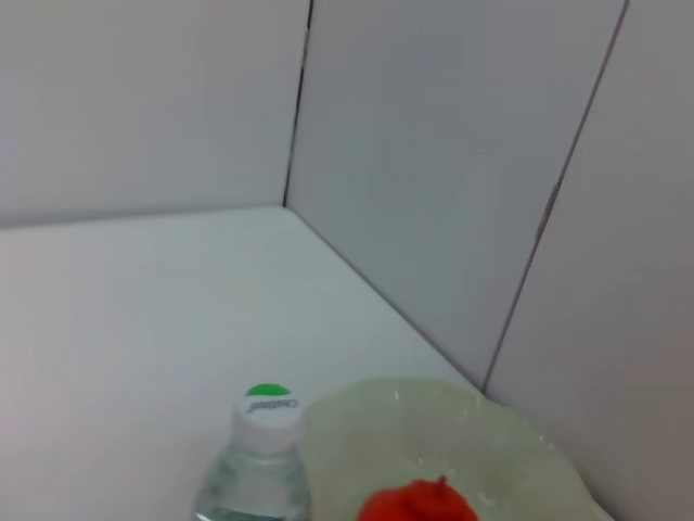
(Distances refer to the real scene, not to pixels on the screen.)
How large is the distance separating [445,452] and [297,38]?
1.636 ft

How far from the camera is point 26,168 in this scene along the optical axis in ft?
2.309

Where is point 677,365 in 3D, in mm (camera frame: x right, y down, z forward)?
(222, 71, 456)

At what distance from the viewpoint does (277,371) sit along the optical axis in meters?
0.595

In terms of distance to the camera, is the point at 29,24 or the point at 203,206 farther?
the point at 203,206

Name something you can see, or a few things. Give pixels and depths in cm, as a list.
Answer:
- fruit plate (465, 428): 52.0 cm
- bottle (260, 455): 29.7 cm

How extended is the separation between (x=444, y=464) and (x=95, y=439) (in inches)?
10.43

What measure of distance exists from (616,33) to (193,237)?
50.3cm

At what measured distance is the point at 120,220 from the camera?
77.3 centimetres

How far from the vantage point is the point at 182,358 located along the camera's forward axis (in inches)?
23.11

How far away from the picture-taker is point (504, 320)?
0.586 metres

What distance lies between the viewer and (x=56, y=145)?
0.705 meters

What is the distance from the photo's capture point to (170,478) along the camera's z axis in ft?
1.554

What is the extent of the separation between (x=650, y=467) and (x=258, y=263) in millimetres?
446

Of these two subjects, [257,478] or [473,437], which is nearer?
[257,478]

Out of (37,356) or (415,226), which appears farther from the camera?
(415,226)

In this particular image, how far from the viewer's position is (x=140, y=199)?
2.575ft

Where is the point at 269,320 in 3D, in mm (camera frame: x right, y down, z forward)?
(-86, 59, 660)
